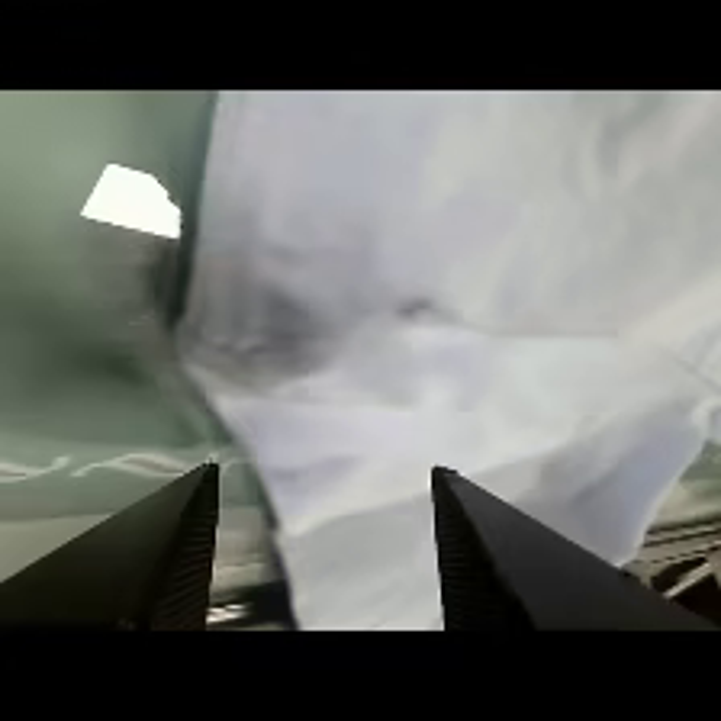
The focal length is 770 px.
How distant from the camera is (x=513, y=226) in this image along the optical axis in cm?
17.7

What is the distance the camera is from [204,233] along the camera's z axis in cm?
13.8

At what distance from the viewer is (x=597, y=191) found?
0.180m

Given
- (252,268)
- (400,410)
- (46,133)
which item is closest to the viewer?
(46,133)

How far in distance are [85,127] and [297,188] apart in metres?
0.039

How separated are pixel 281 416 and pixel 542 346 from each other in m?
0.083

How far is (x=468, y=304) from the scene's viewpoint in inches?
7.60

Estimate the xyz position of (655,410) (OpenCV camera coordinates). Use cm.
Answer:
(13.0, 1.5, 31.5)

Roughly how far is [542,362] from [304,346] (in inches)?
3.61

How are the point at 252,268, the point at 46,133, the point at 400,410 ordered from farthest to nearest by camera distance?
the point at 400,410
the point at 252,268
the point at 46,133

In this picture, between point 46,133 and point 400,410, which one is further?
point 400,410

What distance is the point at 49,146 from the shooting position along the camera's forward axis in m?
0.115

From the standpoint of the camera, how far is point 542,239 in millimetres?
186

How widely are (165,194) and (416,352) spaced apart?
0.090 metres

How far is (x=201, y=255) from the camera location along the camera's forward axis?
142 millimetres

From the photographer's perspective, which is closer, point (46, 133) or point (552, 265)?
point (46, 133)

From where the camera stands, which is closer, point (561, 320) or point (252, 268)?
point (252, 268)

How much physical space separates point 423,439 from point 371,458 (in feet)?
0.059

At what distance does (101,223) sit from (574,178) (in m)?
0.104

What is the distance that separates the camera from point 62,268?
132mm

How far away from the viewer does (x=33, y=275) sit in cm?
13.1

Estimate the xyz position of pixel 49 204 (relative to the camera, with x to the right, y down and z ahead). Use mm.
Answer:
(-45, -27, 122)

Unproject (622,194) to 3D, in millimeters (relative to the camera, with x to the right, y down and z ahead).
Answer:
(69, -43, 186)
